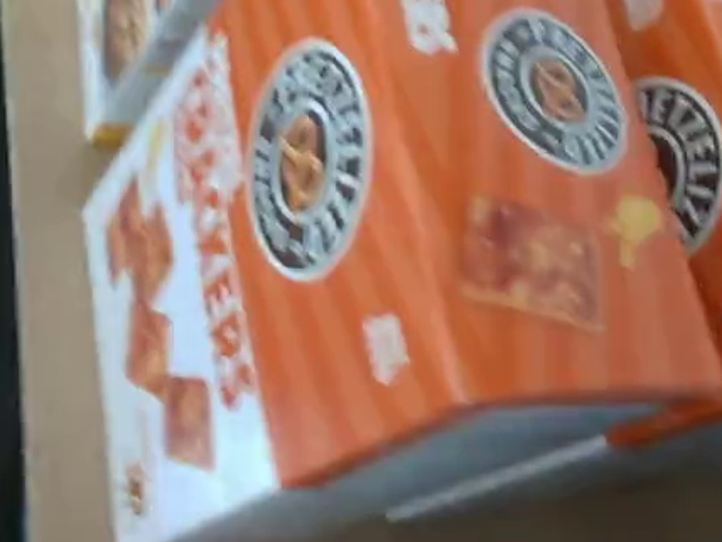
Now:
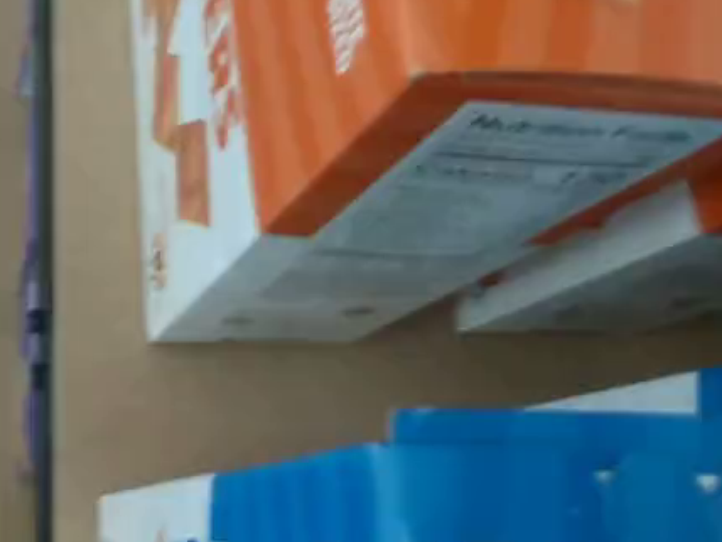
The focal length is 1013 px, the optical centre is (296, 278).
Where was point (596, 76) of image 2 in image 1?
[581, 392]
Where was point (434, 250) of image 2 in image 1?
[414, 485]
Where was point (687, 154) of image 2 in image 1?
[626, 421]
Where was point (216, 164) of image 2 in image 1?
[222, 419]
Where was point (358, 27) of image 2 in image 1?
[399, 352]
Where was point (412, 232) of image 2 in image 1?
[404, 476]
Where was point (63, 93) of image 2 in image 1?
[30, 333]
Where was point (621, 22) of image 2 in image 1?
[592, 349]
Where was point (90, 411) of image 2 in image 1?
out of view
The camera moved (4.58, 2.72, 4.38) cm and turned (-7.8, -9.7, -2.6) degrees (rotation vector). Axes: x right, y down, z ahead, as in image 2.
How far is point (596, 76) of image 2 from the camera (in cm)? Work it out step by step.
Match in image 1: (581, 392)
Lens distortion: small
With the camera's turn undone = (581, 392) rotated by (7.8, 9.7, 2.6) degrees = (772, 274)
Shift in y = 274 − 76 = 198 px
Pixels from centre = 274 − 278 = -4 px
Depth = (focal length × move down − pixels from centre × move ahead) / shift = (1013 × 2.72 − (-4) × 4.38) / 198 = (2755.36 − (-17.52)) / 198 = 2772.88 / 198 = 14.0 cm
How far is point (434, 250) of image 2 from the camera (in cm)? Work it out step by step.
Match in image 1: (414, 485)
Lens distortion: small
With the camera's turn undone = (414, 485) rotated by (7.8, 9.7, 2.6) degrees = (583, 358)
Shift in x = 583 − 434 = 149 px
Pixels from centre = 583 − 296 = 287 px
Depth = (focal length × move right − pixels from centre × move ahead) / shift = (1013 × 4.58 − 287 × 4.38) / 149 = (4639.54 − 1257.06) / 149 = 3382.48 / 149 = 22.7 cm
